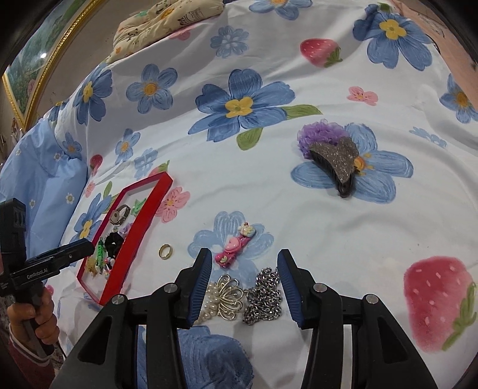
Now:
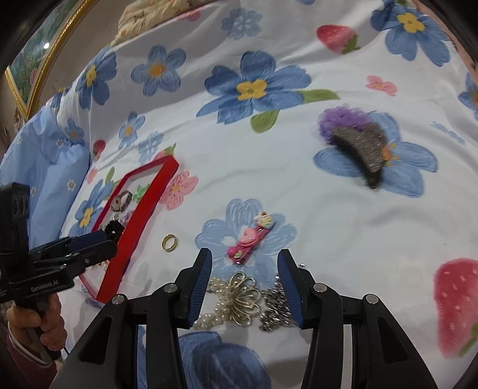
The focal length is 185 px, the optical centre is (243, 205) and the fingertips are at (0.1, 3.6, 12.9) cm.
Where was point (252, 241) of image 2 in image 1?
[236, 248]
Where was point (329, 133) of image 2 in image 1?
[306, 149]
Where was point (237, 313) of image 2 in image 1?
[223, 309]
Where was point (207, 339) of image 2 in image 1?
[198, 332]
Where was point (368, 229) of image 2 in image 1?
[340, 235]
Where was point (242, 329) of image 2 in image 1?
[228, 323]
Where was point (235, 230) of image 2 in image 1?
[221, 239]
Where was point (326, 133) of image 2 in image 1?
[304, 148]
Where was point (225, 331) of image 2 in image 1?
[213, 325]
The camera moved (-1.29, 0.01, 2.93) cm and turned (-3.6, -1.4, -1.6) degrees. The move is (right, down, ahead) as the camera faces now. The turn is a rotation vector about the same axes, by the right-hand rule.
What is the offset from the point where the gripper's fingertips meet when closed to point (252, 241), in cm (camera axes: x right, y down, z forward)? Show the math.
Match in image 1: (236, 248)
Lens distortion: too large to triangulate
Depth by eye ≈ 17.5 cm
Right of the camera = (x − centre x) × depth ÷ focal length = (252 − 243) × 17.5 ÷ 185 = 0.9 cm
Down from the camera = (y − centre y) × depth ÷ focal length = (241 − 205) × 17.5 ÷ 185 = 3.4 cm
Offset = (right, down, depth) − fingertips = (0.9, 3.4, 17.5) − (0.1, 3.6, 12.9) = (0.8, -0.2, 4.6) cm
Between the fingers? no
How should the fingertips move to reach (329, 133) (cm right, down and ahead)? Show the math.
Match in image 1: (306, 149)
Lens distortion: too large to triangulate
Depth by eye ≈ 21.6 cm
Right of the camera ≈ 11.6 cm
Down from the camera ≈ -9.6 cm
Offset = (right, down, depth) − fingertips = (11.6, -9.6, 21.6) − (0.1, 3.6, 12.9) = (11.5, -13.2, 8.7) cm
Between the fingers? no
